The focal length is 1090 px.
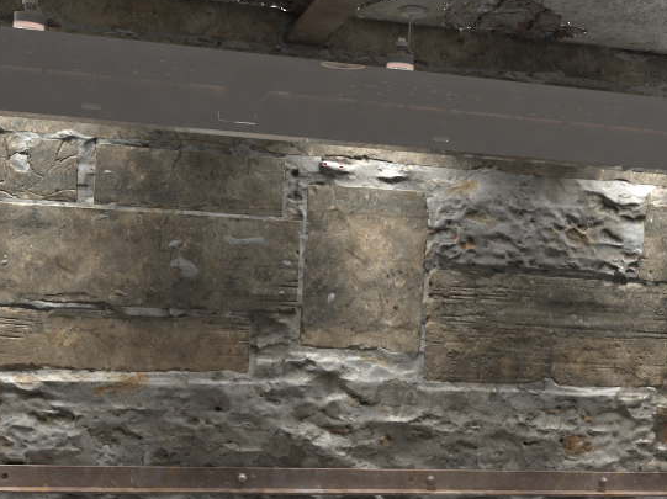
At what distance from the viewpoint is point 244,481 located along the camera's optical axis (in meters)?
3.07

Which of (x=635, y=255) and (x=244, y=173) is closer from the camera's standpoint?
(x=244, y=173)

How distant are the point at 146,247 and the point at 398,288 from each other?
2.41 ft

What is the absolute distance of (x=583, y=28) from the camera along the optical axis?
10.2 feet

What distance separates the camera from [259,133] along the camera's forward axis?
159 cm

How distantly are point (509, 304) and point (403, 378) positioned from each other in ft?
1.30

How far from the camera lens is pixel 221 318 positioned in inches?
122

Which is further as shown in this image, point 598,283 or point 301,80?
point 598,283

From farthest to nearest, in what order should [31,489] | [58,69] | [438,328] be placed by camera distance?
1. [438,328]
2. [31,489]
3. [58,69]

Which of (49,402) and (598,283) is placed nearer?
(49,402)

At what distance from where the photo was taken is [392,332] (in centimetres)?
321

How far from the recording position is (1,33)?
1.51 metres

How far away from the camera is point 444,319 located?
3236mm

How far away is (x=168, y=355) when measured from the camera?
3.07 meters

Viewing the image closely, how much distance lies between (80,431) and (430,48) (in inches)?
58.2

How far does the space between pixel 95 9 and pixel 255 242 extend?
0.76 m

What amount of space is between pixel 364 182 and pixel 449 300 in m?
0.43

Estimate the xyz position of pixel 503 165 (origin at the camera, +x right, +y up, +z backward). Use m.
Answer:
(0.51, 0.25, -3.28)

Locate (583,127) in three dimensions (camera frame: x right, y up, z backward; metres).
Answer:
(0.39, 0.19, -1.69)

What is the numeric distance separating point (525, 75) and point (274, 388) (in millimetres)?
1192

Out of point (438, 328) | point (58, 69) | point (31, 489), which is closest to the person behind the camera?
point (58, 69)

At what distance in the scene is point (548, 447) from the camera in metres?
3.29

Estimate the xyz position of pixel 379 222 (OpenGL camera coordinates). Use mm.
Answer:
(134, 78, -3195)
